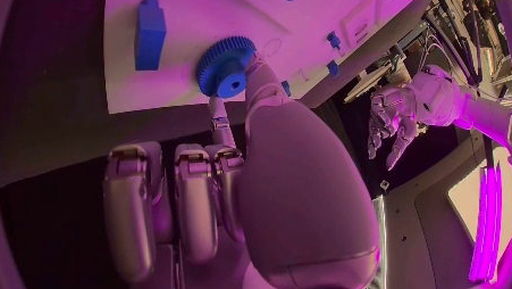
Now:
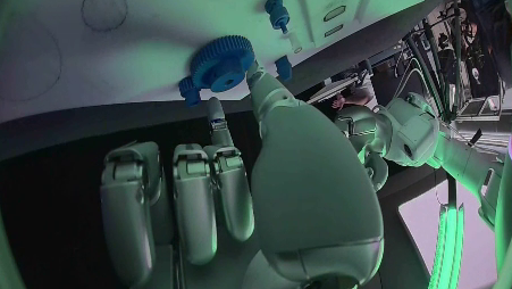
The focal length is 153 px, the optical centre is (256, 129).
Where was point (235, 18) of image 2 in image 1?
[314, 46]
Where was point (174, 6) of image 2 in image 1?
[294, 44]
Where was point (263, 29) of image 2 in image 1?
[324, 47]
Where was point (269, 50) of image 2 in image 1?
[325, 58]
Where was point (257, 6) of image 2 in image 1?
[323, 38]
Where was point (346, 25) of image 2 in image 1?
[369, 31]
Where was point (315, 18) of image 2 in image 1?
[350, 35]
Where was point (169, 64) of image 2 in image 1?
[279, 73]
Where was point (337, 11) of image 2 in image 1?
[362, 28]
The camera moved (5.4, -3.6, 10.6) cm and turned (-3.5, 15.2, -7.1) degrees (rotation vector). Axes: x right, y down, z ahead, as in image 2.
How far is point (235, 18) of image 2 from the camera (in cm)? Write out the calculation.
Match in image 1: (314, 46)
Lens distortion: too large to triangulate
Depth by eye ~ 9.8 cm
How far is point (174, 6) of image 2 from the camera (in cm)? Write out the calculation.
Match in image 1: (294, 44)
Lens distortion: too large to triangulate
Depth by eye ~ 6.5 cm
